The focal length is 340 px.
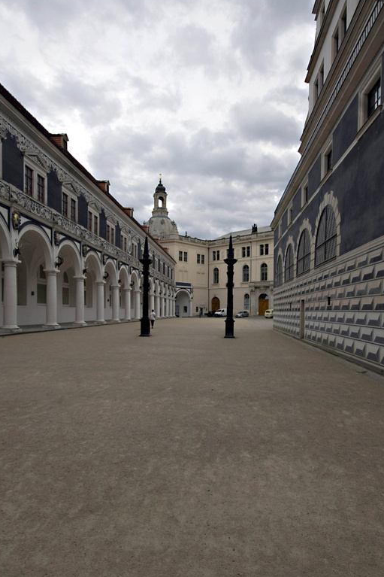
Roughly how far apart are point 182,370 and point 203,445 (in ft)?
13.1

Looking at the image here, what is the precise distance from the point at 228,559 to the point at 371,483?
148cm

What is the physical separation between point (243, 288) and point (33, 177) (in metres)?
45.6

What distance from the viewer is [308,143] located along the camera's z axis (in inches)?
576

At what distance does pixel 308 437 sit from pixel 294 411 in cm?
88

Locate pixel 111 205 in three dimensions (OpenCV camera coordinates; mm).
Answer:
(-6628, -6750, 28490)

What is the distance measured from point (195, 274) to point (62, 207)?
1771 inches

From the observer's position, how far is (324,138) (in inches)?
500

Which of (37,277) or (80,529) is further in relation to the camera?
(37,277)

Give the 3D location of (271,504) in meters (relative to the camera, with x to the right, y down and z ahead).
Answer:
(0.57, 1.53, 2.37)

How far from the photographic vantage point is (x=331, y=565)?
1.80 meters

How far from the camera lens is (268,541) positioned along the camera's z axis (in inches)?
78.1

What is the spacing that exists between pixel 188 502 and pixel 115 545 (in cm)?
61

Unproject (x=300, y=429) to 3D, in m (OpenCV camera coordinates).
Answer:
(1.23, 1.60, 3.80)

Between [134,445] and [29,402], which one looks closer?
[134,445]

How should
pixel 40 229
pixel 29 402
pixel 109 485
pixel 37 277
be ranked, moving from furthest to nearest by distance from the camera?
pixel 37 277 → pixel 40 229 → pixel 29 402 → pixel 109 485

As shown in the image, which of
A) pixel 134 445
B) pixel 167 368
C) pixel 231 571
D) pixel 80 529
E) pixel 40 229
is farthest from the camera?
pixel 40 229

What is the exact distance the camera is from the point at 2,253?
50.7 ft

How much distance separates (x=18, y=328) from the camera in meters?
16.2

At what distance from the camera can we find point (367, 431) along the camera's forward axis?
12.4 ft

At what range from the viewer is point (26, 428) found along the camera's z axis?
3747mm

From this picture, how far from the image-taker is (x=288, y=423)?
13.0 feet

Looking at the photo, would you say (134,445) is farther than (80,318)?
No
